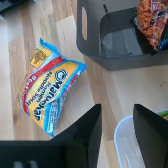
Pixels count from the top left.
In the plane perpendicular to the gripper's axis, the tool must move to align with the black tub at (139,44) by 5 centimetres to the right and 3 centimetres up.
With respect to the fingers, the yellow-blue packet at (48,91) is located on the left.
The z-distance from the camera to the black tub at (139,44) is 27 centimetres.
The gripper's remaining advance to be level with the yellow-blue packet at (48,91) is 13 centimetres.
